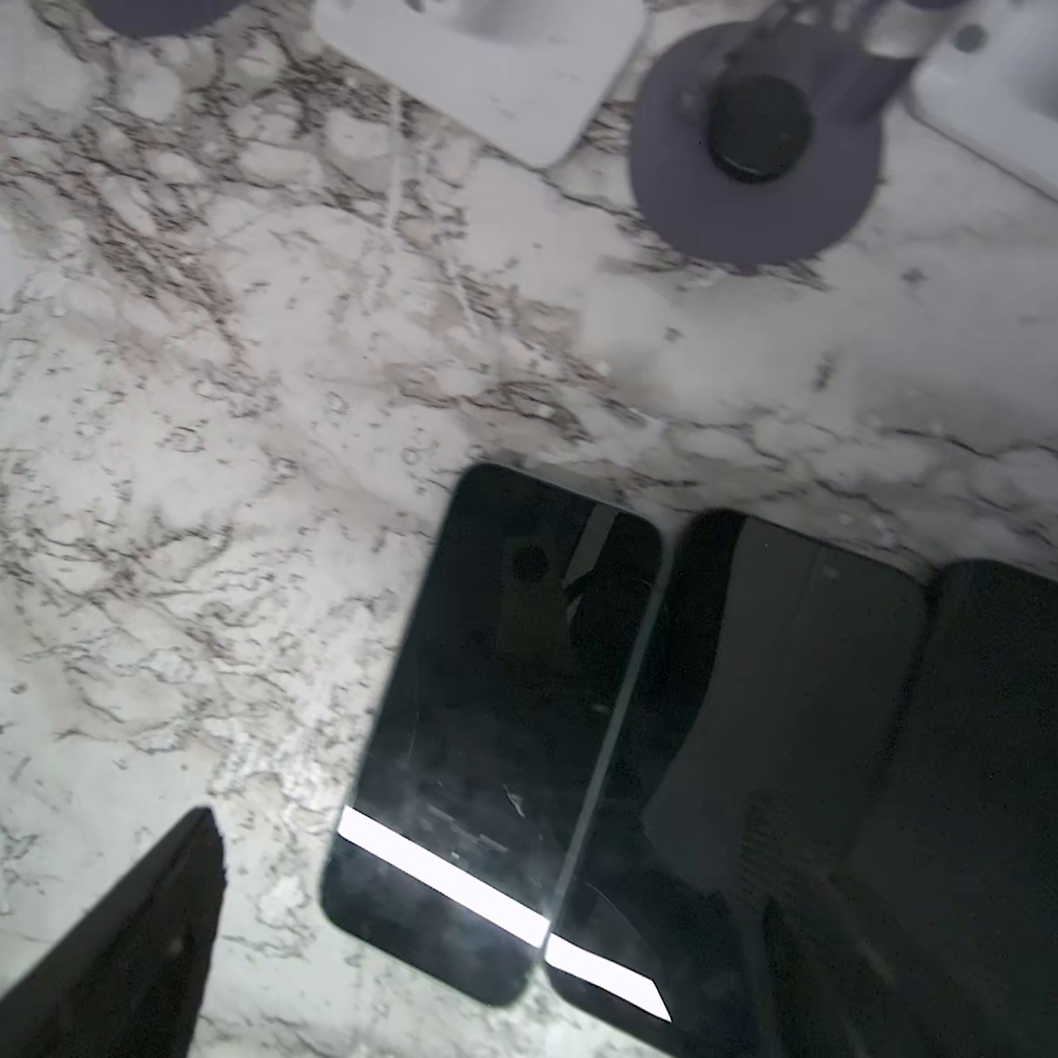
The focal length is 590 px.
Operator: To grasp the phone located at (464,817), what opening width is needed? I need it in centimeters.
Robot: 7.0 cm
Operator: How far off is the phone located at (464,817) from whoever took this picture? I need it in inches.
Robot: 7.2 in
